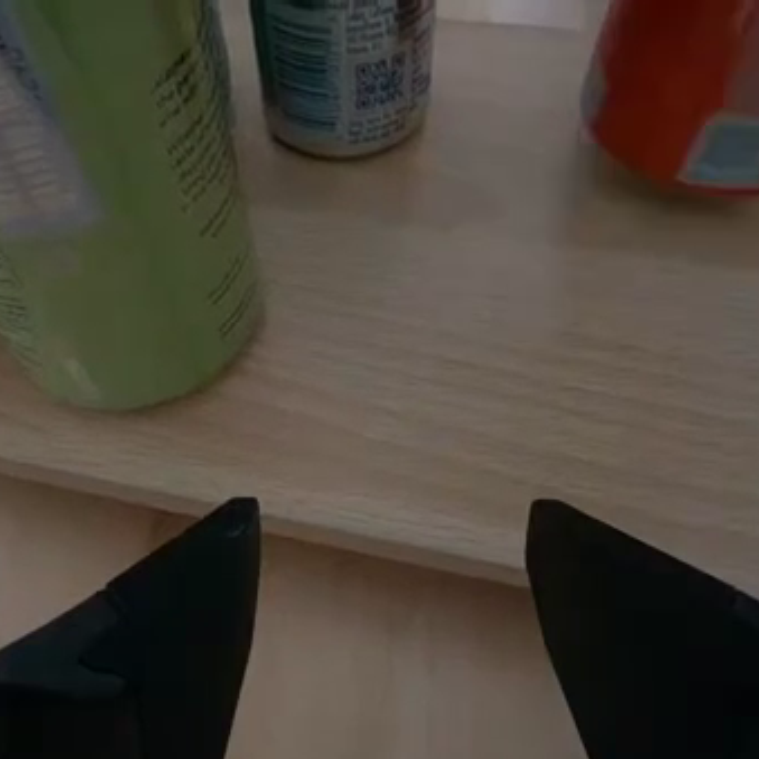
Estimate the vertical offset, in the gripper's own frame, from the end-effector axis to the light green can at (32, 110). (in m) 0.061 metres up
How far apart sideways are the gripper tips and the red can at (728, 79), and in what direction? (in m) 0.086 metres right
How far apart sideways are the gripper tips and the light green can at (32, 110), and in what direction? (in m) 0.056 metres left
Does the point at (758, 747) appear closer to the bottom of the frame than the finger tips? yes
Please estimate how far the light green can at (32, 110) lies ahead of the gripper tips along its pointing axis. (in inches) around 0.9 inches
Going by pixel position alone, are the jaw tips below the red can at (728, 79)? yes
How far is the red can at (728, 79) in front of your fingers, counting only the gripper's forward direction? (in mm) around 97 millimetres
